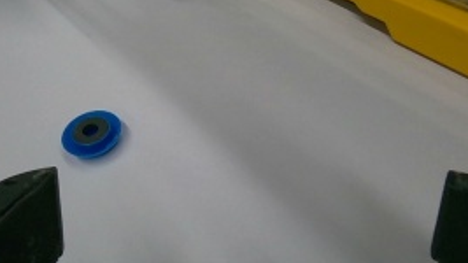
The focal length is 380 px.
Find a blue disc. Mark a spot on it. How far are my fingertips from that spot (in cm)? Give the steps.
Where the fingertips would meet: pixel (238, 172), depth ≈ 11.2 cm
Blue disc: pixel (92, 135), depth ≈ 18.1 cm
Ahead = object depth − fingertip depth = 18.1 − 11.2 = 6.9 cm
Right of the fingertips ≈ -6.4 cm
Down from the fingertips ≈ -1.3 cm
Straight-line distance = √(ahead² + right² + down²) = √(6.9² + (-6.4)² + (-1.3)²) = 9.5 cm
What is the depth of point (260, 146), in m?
0.178
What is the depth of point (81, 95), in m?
0.212
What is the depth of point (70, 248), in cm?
15.5
